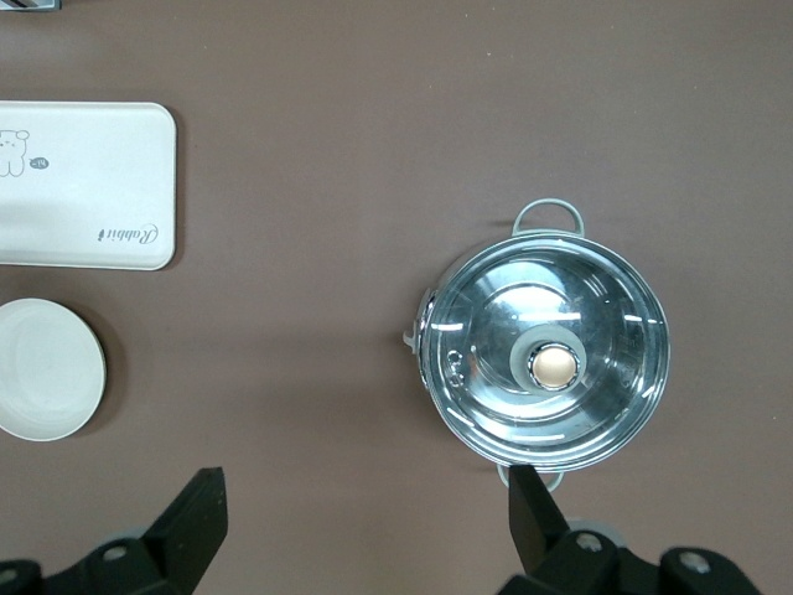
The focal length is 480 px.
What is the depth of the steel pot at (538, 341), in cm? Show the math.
True size ≈ 24.4 cm
Edges: (457, 262), (630, 439)
Apparent size = √((630 − 457)² + (439 − 262)²) = 248 px
Distance = focal length × true size / apparent size = 480 × 24.4 / 248 = 47.2 cm
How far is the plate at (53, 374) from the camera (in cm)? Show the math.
True size ≈ 19.2 cm
Edges: (53, 303), (53, 439)
Apparent size = 439 − 303 = 136 px
Distance = focal length × true size / apparent size = 480 × 19.2 / 136 = 67.8 cm
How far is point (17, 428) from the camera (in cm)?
67.1
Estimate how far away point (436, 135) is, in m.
0.599
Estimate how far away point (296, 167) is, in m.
0.620
